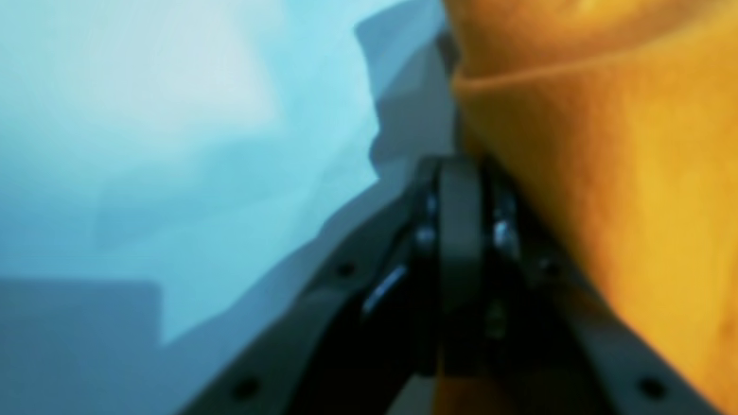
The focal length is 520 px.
point <165, 170> camera distance ... 11.2 centimetres
sensor-to-point <336, 206> distance ... 11.7 centimetres
distance point <500, 175> to point <28, 268> ... 9.4 centimetres
